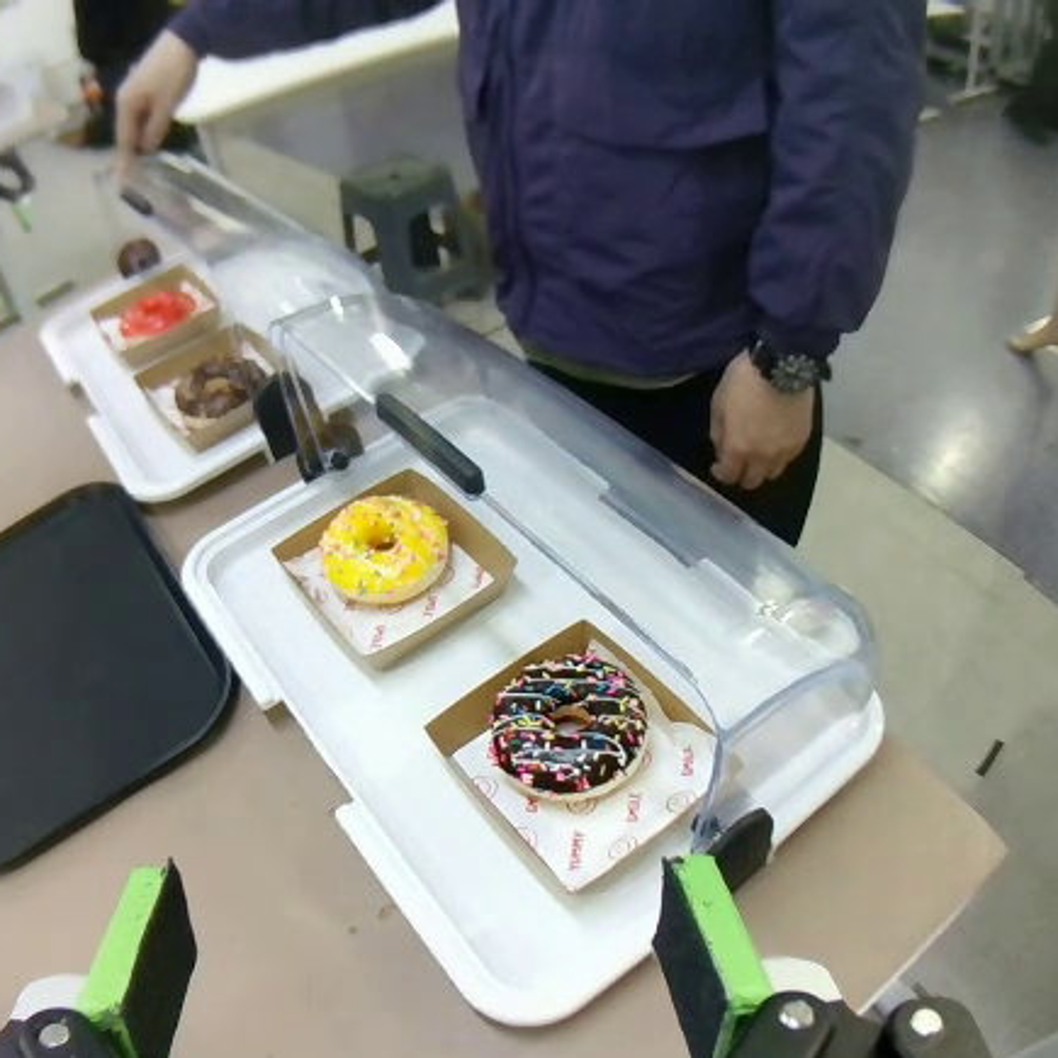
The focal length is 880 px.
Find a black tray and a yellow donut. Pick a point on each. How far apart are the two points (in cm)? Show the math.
Black tray: pixel (59, 667), depth ≈ 64.3 cm
Yellow donut: pixel (385, 546), depth ≈ 64.2 cm
Difference in the image plane ≈ 28.0 cm
Depth difference = 64.3 - 64.2 = 0.1 cm
Distance = √(difference in the image plane² + depth difference²) = √(28.0² + 0.1²) = 28.0 cm
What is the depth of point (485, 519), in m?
0.67
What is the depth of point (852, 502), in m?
1.79
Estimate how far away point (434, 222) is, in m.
2.55
